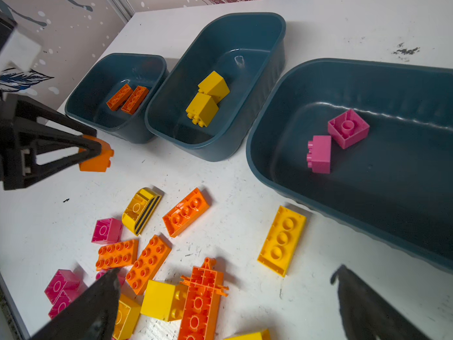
Operator: Working up from the photo's lower edge, would the magenta brick seen at (107,232) be met sooner than the pink lego seen at (348,129)?
Robot: Yes
Operator: If the image were flipped only top to bottom, which side of the pink lego seen at (348,129) would the magenta brick seen at (107,232) be on, left or right?
Robot: Left
Operator: If a level laser beam moves upward across the image from its bottom, which of the magenta brick seen at (107,232) or the pink lego seen at (348,129) does it cross first?
Robot: The magenta brick
